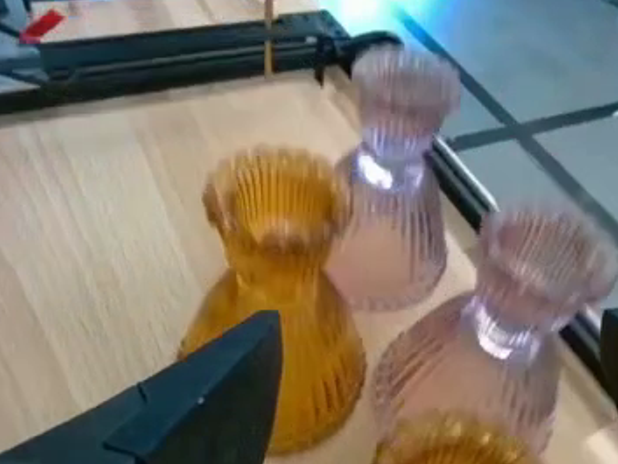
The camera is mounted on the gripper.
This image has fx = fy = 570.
how far is the spot at 25,345 from the spot at 419,365 in real life
Give it in centimeters. Leave out the unit.
14.0
what depth is the spot at 25,345 at
Give it in centimeters. Leave out the unit.
21.8
quick q: the spot at 466,76 under 500 cm from the cam? (yes/no)
Yes
How far does the spot at 419,365 lie from the point of view of this shot (centimeters)? Leave out the unit.
18.8
